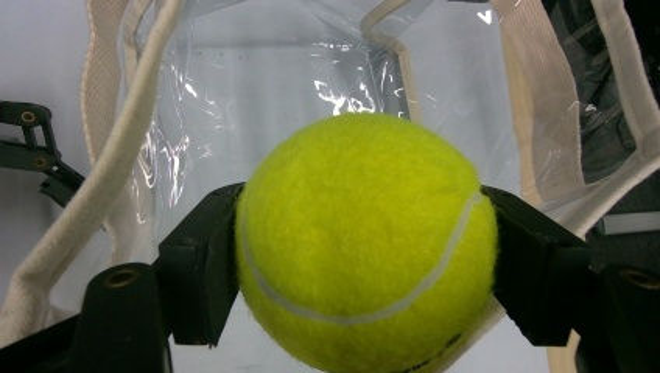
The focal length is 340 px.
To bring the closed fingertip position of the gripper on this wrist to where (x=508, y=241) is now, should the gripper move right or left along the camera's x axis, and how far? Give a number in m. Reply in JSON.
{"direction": "right", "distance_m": 0.033}

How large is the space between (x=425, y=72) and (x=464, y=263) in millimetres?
309

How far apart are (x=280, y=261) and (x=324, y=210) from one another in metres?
0.014

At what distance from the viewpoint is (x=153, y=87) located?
0.086 meters

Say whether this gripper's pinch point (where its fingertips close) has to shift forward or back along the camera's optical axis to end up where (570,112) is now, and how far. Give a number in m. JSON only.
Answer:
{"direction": "forward", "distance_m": 0.080}

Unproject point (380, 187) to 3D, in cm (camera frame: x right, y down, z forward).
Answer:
(1.0, 0.0, 6.9)

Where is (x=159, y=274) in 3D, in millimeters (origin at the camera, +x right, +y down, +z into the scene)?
(-34, 18, 67)

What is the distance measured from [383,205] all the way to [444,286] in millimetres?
20

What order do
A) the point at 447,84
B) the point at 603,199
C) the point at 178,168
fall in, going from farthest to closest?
the point at 447,84 → the point at 178,168 → the point at 603,199

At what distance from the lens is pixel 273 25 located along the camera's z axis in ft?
0.999

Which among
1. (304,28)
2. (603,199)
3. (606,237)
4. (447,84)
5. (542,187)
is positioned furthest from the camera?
(606,237)

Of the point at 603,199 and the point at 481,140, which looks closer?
the point at 603,199

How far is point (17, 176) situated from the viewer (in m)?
0.246

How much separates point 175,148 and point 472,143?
28.1 cm

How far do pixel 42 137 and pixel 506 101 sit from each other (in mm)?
392

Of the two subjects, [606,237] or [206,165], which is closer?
[206,165]

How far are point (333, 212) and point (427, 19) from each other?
0.346 metres

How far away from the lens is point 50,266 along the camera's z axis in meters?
0.069

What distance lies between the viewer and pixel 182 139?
27.9 centimetres

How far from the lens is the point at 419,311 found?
0.213 ft

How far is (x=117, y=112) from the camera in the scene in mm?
131

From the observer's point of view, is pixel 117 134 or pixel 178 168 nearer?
pixel 117 134

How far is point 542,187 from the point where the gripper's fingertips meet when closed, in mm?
129

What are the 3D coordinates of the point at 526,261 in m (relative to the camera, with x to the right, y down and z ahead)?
(0.043, 0.016, 0.073)

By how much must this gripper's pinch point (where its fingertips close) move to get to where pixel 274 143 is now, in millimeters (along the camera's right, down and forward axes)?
(-57, -44, 185)

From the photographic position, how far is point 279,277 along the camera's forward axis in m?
0.069

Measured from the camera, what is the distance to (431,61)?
0.343 meters
